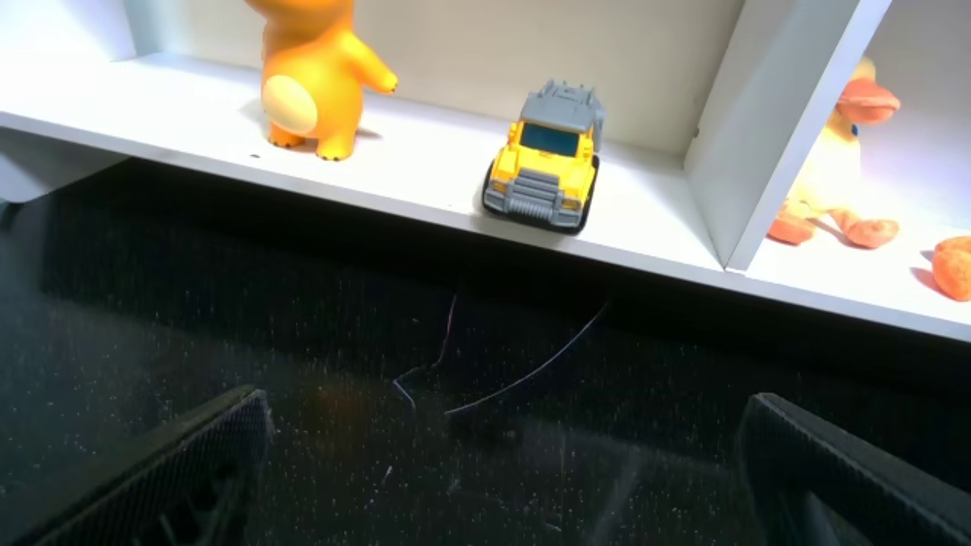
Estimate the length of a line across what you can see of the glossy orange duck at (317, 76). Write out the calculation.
Real size ≈ 8.0 cm
Edges: (262, 85), (386, 66)
Size in pixels = √((386 − 262)² + (85 − 66)²) = 125 px
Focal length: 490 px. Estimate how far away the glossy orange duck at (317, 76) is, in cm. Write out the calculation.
Depth = focal length × real size ÷ size in pixels = 490 × 8.0 ÷ 125 = 31.4 cm
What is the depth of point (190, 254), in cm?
39.0
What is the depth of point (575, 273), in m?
0.441
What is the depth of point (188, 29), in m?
0.475
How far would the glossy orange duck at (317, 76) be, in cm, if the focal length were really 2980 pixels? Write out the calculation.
Depth = focal length × real size ÷ size in pixels = 2980 × 8.0 ÷ 125 = 190.7 cm
